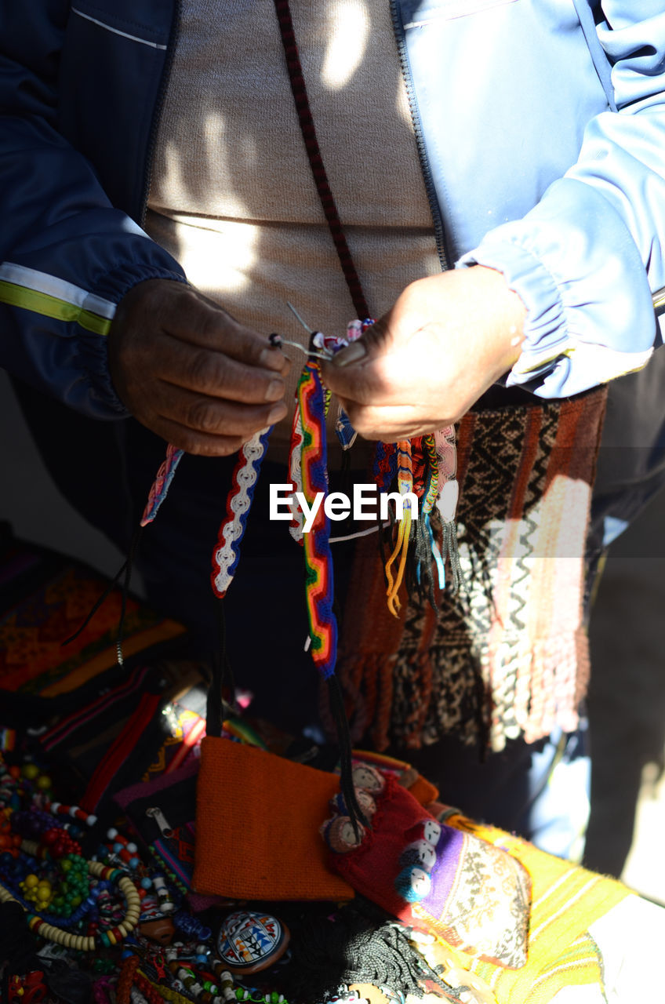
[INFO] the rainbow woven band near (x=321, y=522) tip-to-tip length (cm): 17
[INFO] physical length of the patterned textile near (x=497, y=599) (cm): 29
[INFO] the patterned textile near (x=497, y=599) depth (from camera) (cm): 94
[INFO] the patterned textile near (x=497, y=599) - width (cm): 18
